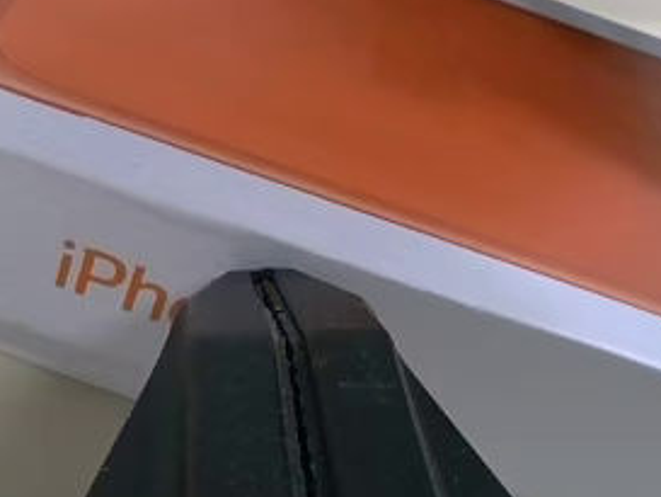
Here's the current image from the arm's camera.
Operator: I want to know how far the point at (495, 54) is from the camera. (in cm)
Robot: Approximately 15.0 cm
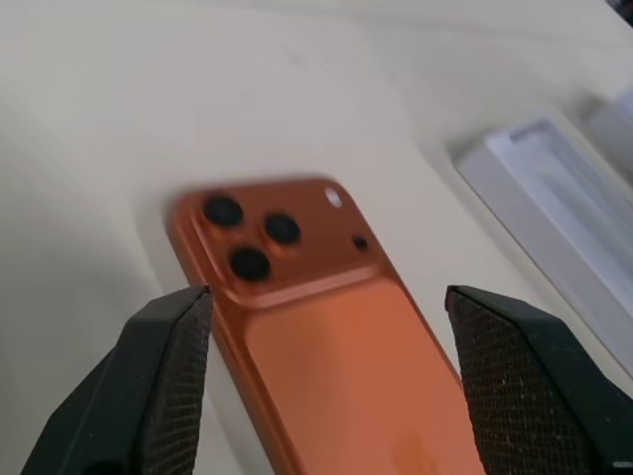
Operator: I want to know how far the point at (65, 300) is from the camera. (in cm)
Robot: Approximately 12.8 cm
